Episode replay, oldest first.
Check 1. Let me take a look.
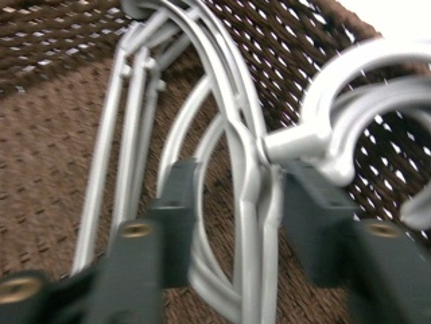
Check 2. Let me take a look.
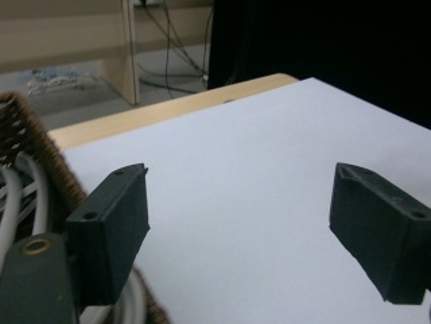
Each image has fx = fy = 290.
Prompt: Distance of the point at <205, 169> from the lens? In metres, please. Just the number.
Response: 0.425

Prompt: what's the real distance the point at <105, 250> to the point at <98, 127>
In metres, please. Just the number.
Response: 0.495

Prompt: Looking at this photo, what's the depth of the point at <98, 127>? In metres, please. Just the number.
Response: 0.523

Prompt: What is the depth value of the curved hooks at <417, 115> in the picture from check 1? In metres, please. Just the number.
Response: 0.127

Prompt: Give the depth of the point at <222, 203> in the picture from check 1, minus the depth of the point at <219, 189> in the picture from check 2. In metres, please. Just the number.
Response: -0.180

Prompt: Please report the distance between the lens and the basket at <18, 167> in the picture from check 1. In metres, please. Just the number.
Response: 0.216

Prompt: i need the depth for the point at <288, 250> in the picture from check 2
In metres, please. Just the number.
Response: 0.327

